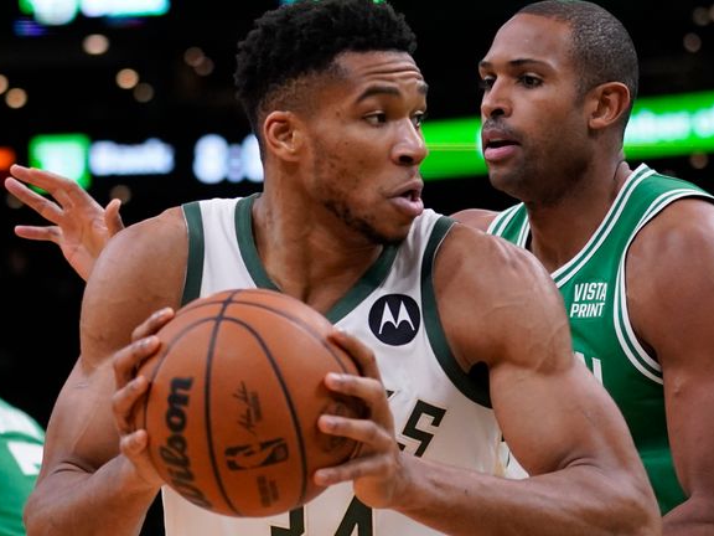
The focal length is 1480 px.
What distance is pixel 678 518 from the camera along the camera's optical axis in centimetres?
373

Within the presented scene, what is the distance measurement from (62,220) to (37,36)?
9716mm

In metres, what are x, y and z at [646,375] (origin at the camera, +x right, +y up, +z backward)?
(0.79, -0.29, -4.04)

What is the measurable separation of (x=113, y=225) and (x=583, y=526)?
5.91 feet

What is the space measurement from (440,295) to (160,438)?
2.90 feet

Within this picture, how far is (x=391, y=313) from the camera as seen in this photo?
11.2 ft

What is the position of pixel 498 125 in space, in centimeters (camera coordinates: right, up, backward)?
(43, 43, -447)

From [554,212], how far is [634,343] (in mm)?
602

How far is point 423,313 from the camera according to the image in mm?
3382

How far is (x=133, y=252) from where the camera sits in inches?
135

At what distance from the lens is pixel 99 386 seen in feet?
10.8

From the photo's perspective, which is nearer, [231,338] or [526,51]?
[231,338]

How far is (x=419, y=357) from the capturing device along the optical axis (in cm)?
336

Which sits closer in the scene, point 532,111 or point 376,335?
point 376,335

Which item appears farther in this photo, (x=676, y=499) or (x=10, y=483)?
(x=10, y=483)

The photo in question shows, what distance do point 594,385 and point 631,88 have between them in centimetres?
180

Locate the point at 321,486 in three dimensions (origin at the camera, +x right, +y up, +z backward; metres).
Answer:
(-0.06, -0.40, -2.72)

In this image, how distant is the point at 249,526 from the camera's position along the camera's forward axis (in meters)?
3.43

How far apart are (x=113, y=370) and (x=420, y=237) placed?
811mm

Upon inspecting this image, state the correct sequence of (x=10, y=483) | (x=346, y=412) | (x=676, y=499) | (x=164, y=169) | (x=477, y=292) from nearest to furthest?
1. (x=346, y=412)
2. (x=477, y=292)
3. (x=676, y=499)
4. (x=10, y=483)
5. (x=164, y=169)

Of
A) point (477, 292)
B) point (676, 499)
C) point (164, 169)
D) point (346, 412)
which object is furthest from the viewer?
point (164, 169)

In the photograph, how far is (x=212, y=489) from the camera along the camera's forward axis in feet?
8.97

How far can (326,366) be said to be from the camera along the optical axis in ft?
8.94
